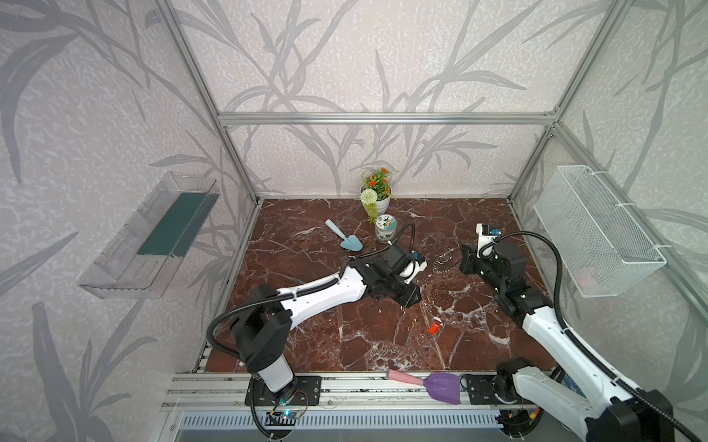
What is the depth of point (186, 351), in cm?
83.1
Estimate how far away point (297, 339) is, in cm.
84.4
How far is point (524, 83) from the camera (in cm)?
90.4
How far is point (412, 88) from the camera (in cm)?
91.6
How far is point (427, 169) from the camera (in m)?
1.186
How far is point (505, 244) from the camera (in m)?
0.635
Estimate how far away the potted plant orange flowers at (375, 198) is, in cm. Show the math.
True span ≈ 20.0 cm
Edge pixels: (375, 174), (375, 223)
Span in the image = 223 − 174 = 49 px
Focal length ≈ 270 px
Distance from the camera = focal length × true span / span in the image = 270 × 20.0 / 49 = 110.2 cm
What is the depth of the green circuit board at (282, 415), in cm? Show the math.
True span ≈ 9.0 cm
Edge pixels: (265, 415), (300, 415)
Span in the image = 300 − 265 = 35 px
Distance from the camera = focal length × true span / span in the image = 270 × 9.0 / 35 = 69.4 cm
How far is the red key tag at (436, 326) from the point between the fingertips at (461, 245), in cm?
27.6
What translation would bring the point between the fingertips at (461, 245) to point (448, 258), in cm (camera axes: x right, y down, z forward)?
-3.2, 4.0, 1.7
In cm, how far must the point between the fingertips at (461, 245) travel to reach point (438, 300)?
22.7
